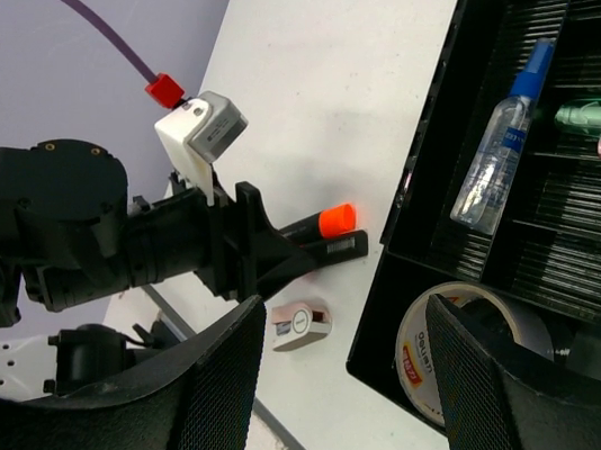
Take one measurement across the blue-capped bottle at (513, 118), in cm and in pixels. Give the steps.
True span ≈ 13.1 cm
Endpoints: (470, 228), (545, 40)
Span in pixels = √((545 − 470)² + (228 − 40)²) = 202 px
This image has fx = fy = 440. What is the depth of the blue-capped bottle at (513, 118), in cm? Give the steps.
Distance = focal length × true span ÷ span in pixels = 440 × 13.1 ÷ 202 = 28.5 cm
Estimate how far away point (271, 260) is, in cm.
36.9
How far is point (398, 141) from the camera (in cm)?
39.1
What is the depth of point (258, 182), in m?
0.54
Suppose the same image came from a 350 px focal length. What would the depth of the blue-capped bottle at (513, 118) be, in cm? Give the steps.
Distance = focal length × true span ÷ span in pixels = 350 × 13.1 ÷ 202 = 22.7 cm
